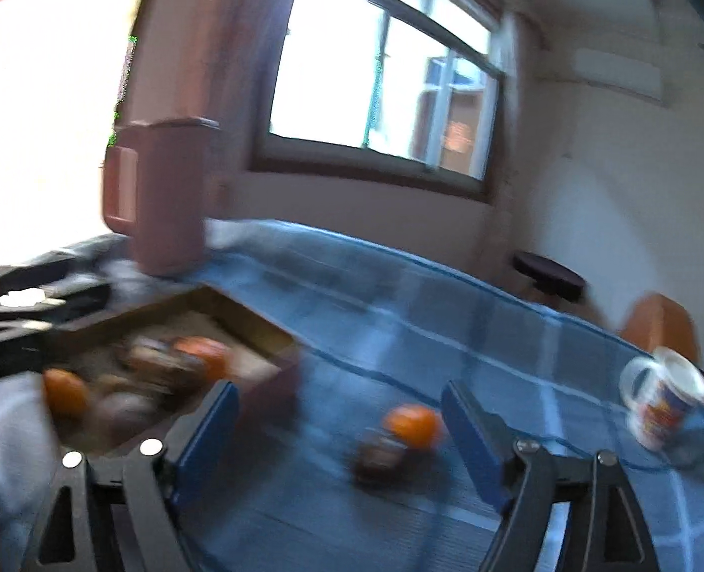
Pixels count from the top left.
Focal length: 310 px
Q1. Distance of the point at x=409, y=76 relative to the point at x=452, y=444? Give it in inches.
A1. Estimated: 72.1 in.

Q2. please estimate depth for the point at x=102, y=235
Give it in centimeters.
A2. It's 40.8 cm away.

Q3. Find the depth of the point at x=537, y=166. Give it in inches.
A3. About 81.3 in.

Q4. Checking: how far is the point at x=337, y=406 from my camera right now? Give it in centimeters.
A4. Estimated at 23.4 cm.

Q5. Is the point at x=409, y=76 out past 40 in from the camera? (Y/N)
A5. Y

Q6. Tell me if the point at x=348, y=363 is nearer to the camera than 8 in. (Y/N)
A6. N

